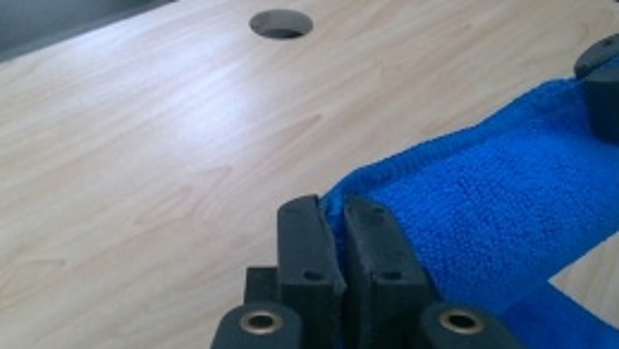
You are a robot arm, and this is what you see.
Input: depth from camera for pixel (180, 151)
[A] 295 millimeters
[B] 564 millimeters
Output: A
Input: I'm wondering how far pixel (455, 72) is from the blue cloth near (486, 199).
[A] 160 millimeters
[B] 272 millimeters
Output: B
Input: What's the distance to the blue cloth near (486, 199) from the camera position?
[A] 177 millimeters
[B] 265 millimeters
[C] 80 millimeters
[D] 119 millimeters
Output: D
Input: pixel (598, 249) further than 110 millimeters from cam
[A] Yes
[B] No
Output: A
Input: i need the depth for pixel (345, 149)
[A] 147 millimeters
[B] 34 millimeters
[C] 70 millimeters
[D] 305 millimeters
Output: D
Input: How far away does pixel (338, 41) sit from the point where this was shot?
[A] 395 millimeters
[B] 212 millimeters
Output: A
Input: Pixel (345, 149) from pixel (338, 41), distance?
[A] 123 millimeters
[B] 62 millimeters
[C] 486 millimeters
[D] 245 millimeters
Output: A
